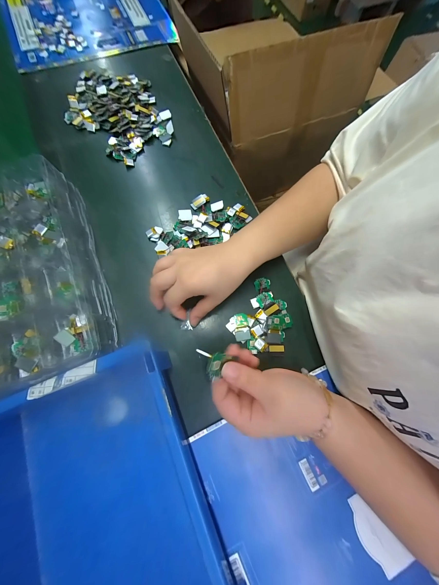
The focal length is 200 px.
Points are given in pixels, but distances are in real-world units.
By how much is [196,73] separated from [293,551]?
830mm

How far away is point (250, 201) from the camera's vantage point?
0.369 m

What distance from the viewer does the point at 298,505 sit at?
0.241 meters

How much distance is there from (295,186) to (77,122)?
1.455ft

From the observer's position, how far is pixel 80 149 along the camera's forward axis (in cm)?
39.1

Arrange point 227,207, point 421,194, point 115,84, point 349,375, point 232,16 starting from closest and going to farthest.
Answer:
point 421,194, point 349,375, point 227,207, point 115,84, point 232,16

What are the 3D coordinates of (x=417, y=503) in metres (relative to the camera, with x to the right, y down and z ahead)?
(0.179, 0.191, 0.184)

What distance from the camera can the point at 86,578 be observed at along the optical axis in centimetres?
21.2

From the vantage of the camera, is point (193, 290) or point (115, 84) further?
point (115, 84)

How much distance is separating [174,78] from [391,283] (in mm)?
614

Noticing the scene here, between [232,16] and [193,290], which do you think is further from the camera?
[232,16]

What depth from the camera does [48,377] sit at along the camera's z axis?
0.713ft

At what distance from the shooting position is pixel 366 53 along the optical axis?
418 millimetres

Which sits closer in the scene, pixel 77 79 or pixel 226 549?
pixel 226 549

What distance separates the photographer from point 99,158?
0.391 m

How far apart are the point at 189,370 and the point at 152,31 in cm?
81.1

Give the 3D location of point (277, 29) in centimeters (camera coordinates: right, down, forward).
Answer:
(18.0, -81.1, 62.6)

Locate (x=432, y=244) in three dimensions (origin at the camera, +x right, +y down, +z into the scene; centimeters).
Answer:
(16.6, -3.7, 15.7)

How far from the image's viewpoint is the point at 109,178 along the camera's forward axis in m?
0.389

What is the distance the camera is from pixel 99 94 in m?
0.419

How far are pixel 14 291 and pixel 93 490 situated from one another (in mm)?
263

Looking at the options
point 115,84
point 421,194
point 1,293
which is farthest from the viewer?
point 115,84

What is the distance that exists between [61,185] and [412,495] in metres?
0.549
